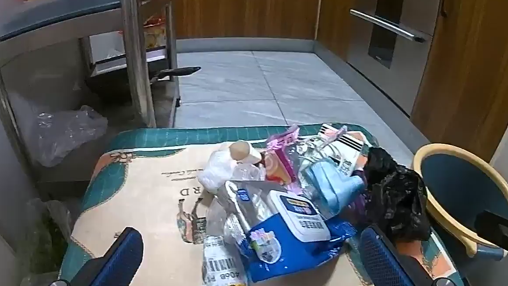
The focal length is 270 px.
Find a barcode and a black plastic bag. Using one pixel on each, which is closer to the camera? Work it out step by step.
Barcode: pixel (219, 265), depth ≈ 23.8 cm
Black plastic bag: pixel (394, 196), depth ≈ 26.7 cm
Comparison: 23.8 < 26.7
Closer: barcode
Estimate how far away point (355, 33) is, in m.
1.18
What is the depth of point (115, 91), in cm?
81.5
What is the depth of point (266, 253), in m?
0.21
